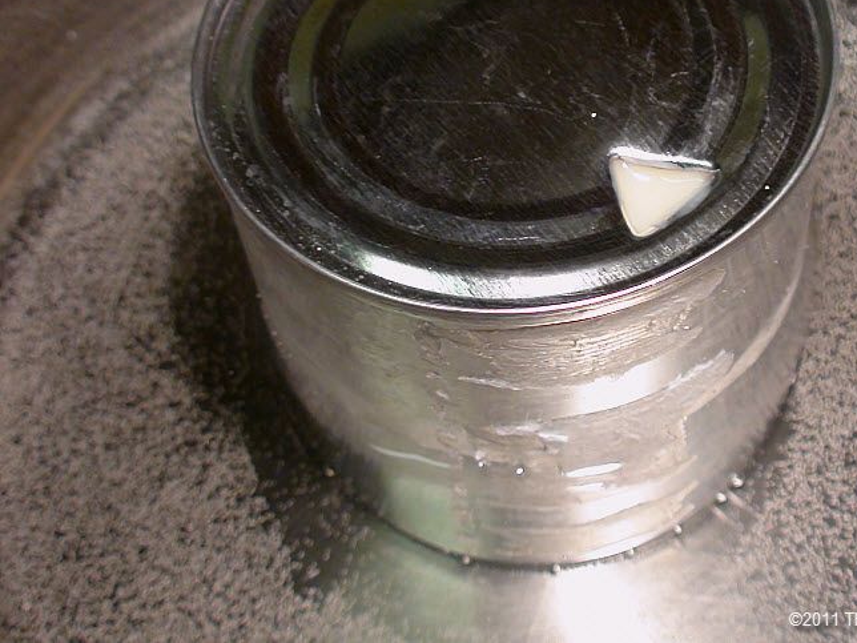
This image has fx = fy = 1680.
the punched triangular hole in lid at 658,188 aperture needed (metres): 0.01
